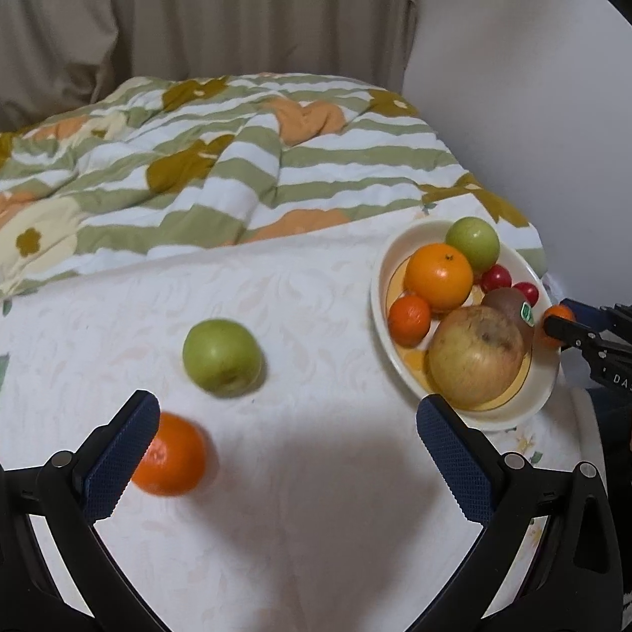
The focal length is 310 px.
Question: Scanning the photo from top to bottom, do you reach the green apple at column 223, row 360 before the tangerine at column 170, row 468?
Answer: yes

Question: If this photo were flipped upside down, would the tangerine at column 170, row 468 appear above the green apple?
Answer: yes

